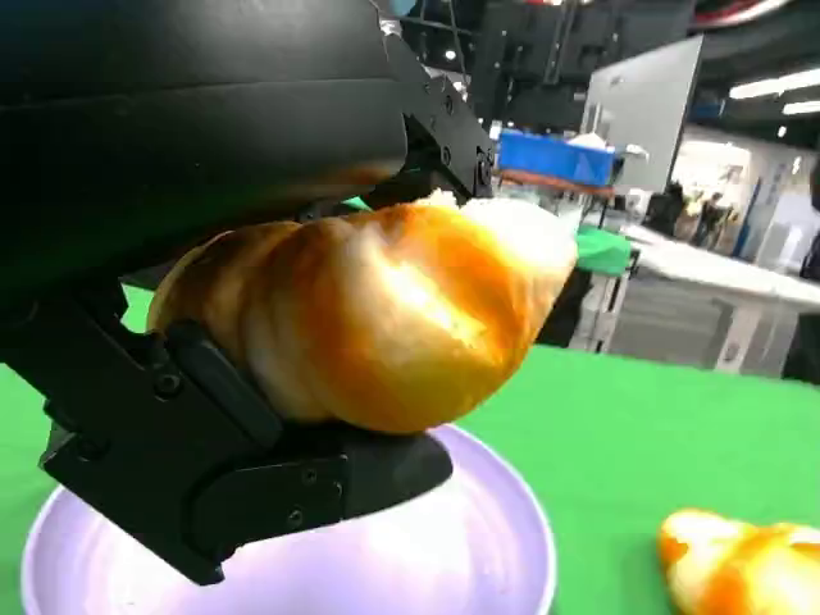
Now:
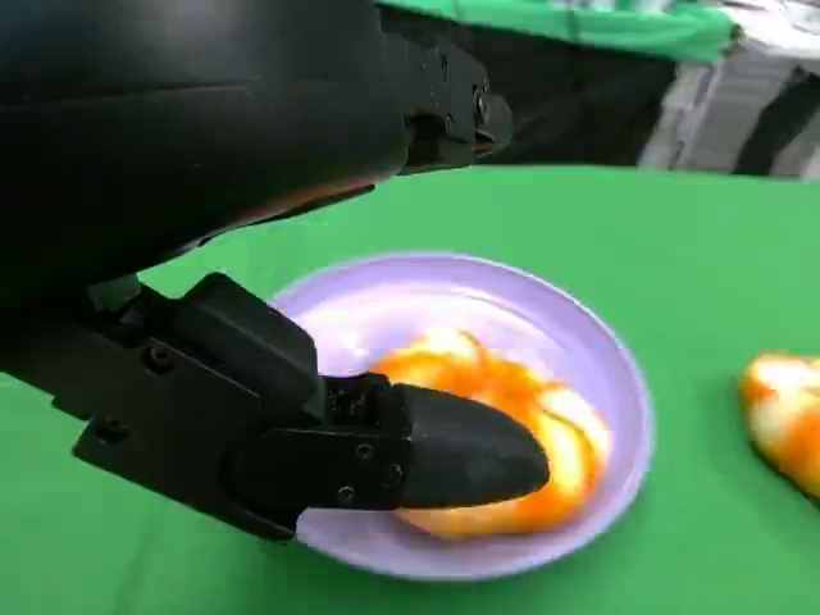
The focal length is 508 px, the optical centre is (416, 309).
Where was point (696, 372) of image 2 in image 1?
[613, 530]
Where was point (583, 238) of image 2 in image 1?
[502, 398]
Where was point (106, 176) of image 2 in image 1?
on the gripper
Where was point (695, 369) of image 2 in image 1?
[611, 527]
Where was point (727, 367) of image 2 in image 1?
[644, 528]
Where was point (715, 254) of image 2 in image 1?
[627, 421]
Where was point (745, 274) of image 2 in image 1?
[656, 440]
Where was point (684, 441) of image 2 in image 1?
[603, 604]
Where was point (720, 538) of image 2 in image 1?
out of view
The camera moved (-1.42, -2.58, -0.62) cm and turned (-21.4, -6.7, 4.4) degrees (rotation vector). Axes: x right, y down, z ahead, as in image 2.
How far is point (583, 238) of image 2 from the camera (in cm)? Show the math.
Match in image 1: (502, 398)
Lens distortion: small
Corrected for the turn = (502, 398) rotated by (21.4, 6.7, -4.4) degrees = (566, 196)
Disparity in y = 196 - 238 = -42 px
Pixels from centre = 196 - 309 = -113 px
Depth = (focal length * move down - pixels from centre * move ahead) / disparity = (508 * (-2.58) - (-113) * (-0.62)) / (-42) = (-1310.64 - 70.06) / (-42) = -1380.7 / (-42) = 32.9 cm
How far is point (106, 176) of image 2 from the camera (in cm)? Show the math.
Match in image 1: it moves with the camera, so can't triangulate
Estimated depth: about 5.5 cm
